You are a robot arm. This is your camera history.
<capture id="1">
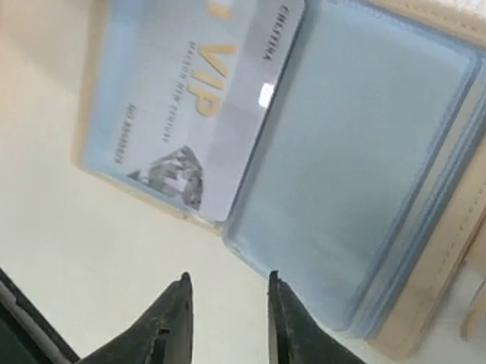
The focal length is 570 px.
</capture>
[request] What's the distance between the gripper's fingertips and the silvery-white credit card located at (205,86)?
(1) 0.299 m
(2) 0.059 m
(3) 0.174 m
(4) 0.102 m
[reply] (4) 0.102 m
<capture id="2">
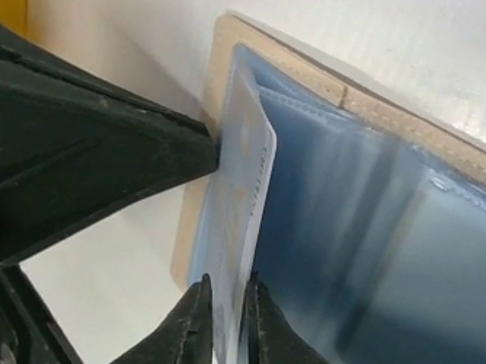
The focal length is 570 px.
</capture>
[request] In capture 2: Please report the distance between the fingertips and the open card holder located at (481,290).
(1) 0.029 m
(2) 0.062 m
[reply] (2) 0.062 m
